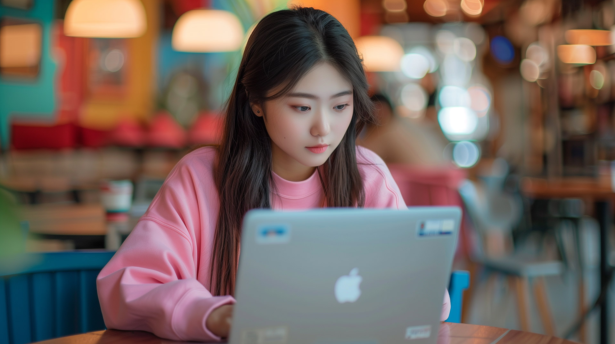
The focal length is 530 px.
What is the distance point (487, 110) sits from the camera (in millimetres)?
13133

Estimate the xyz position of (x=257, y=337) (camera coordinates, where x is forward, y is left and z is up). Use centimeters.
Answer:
(59, 6, -19)

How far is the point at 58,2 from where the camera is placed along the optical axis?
743cm

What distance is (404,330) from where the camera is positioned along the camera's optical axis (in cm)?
65

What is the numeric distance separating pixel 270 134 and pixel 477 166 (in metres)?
10.4

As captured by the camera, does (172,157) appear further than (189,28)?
Yes

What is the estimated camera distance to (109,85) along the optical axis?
891 centimetres

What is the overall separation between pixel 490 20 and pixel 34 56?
8953 millimetres

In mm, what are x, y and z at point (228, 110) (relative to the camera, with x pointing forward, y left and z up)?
(1167, 175, 136)

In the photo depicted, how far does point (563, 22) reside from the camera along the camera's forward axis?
5.42m

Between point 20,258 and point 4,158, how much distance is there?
5.49m

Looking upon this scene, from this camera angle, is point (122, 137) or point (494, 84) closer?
point (122, 137)

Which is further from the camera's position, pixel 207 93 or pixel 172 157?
pixel 207 93

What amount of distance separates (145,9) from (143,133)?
2.47 meters

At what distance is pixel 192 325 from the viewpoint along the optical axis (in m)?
0.72

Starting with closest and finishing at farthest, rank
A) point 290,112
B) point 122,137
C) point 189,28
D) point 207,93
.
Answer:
point 290,112 < point 189,28 < point 122,137 < point 207,93

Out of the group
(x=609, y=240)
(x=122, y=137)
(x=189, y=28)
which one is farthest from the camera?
(x=122, y=137)

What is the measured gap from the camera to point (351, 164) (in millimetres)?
1196

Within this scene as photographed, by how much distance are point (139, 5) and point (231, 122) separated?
2.53m

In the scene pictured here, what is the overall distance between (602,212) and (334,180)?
80.2 inches

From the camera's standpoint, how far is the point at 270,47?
3.40 feet

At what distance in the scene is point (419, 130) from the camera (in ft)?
13.7

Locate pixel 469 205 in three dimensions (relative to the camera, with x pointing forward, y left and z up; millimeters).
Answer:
(2748, -843, -173)
